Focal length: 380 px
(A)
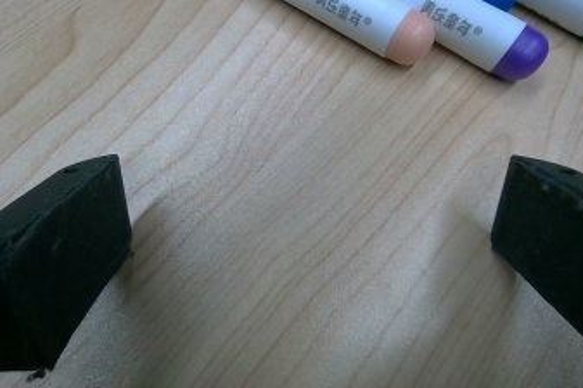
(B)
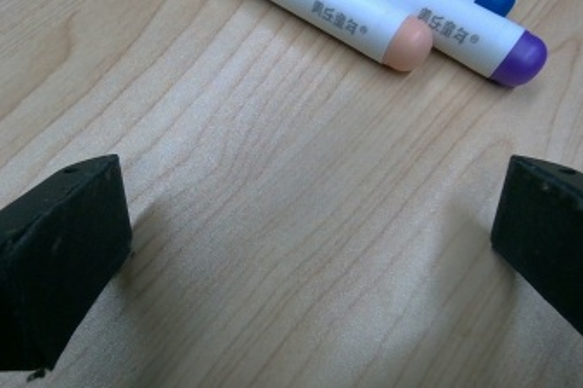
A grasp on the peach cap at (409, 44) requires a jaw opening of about 1.1 cm.
